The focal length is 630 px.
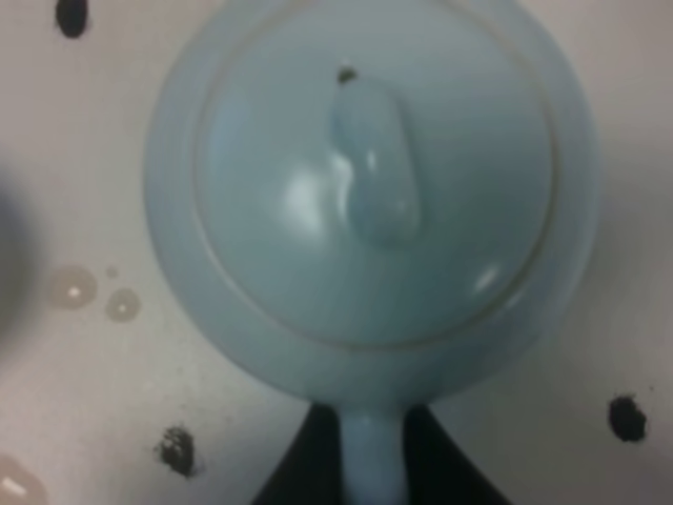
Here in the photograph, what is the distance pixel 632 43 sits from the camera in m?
0.164

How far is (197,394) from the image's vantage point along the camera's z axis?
15.1cm

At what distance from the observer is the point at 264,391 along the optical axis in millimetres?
152

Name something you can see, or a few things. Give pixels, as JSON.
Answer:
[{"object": "blue porcelain teapot", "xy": [374, 199]}, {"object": "pale blue handle", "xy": [374, 463]}]

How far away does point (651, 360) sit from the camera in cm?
15.7

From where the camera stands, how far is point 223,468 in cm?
15.0

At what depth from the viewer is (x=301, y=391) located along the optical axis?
0.484ft

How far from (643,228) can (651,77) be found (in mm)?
39

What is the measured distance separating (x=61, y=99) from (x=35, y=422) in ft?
0.254

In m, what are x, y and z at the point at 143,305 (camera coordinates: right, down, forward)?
(-0.046, 0.012, 0.153)

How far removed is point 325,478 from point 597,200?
10.4cm

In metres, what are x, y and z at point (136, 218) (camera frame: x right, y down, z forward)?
(-0.048, -0.009, 0.154)

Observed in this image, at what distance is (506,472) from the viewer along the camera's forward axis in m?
0.153

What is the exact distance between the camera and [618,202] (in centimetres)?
16.0

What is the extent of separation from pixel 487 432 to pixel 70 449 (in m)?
0.098
